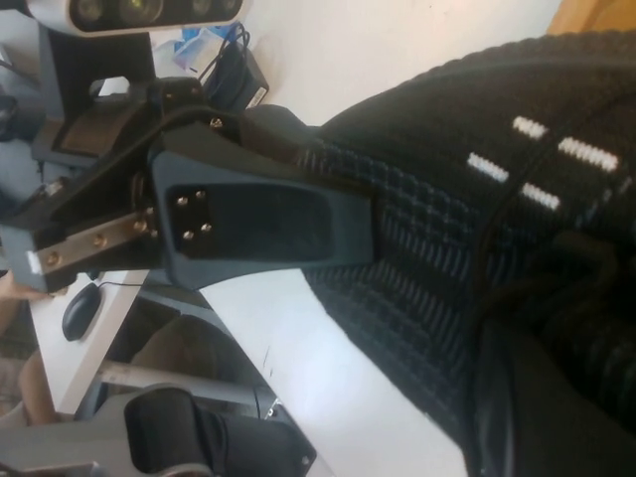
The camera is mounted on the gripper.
camera-nearest of the surface at (345, 29) and the surface at (336, 153): the surface at (336, 153)
depth of the surface at (120, 51): 242 mm
the surface at (509, 27) behind the surface at (370, 238) (depth): 354 mm
